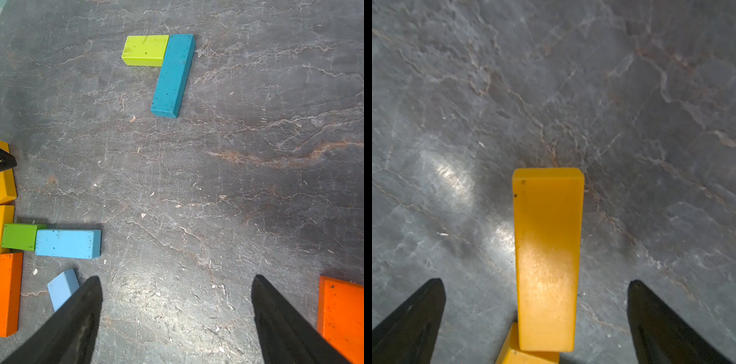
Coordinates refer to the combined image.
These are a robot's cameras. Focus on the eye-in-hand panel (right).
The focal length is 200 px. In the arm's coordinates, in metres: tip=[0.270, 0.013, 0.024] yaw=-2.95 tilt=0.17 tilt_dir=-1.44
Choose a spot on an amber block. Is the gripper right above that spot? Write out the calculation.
Amber block: pixel (546, 252)
Spot straight below the gripper: (533, 290)
Offset right in the picture: about 0.006 m
Offset up in the picture: about 0.019 m
Picture right, in the arm's axes = (cos(yaw), sin(yaw)) = (cos(-2.95), sin(-2.95)) = (-0.982, -0.190)
Picture up, in the arm's axes = (-sin(yaw), cos(yaw)) = (0.190, -0.982)
Move = offset right * picture right + offset up * picture up = 0.006 * (-0.982, -0.190) + 0.019 * (0.190, -0.982) = (-0.002, -0.020) m
Goal = tip + move = (0.270, 0.013) + (-0.002, -0.020) = (0.268, -0.007) m
Length of the move = sqrt((-0.002)^2 + (-0.020)^2) = 0.02010 m
Lined up (within 0.02 m)? 0.02010 >= 0.02, so no
